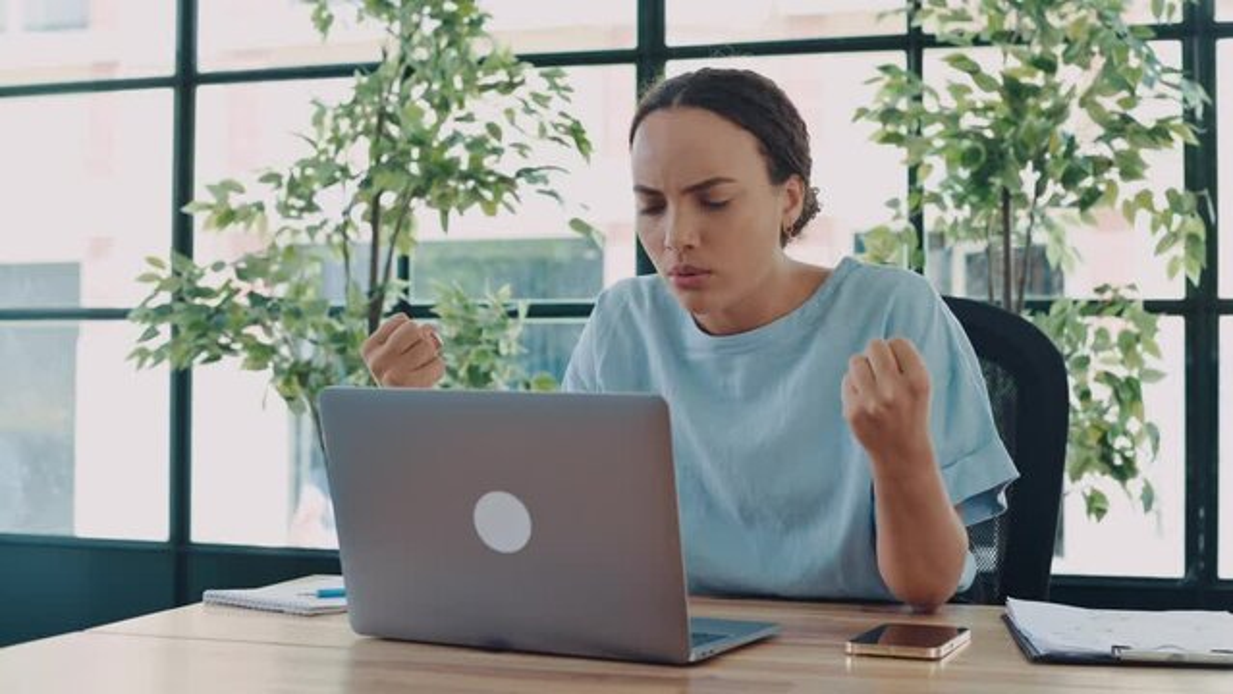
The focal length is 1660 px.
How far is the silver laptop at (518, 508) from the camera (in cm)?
133.9
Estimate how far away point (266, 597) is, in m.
1.687
